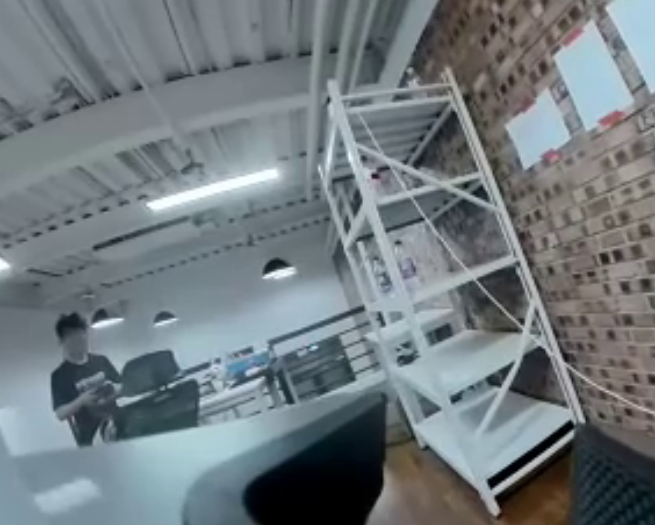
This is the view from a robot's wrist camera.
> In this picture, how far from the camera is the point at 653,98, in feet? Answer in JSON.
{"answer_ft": 1.9}
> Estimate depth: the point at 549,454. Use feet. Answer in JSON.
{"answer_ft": 4.1}
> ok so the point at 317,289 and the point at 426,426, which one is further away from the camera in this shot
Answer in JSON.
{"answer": "point at 317,289"}
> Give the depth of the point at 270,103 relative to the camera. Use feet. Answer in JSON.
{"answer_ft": 8.3}
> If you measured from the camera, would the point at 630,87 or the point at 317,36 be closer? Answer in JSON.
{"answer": "point at 630,87"}
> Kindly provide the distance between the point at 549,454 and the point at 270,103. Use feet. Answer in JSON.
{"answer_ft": 9.1}
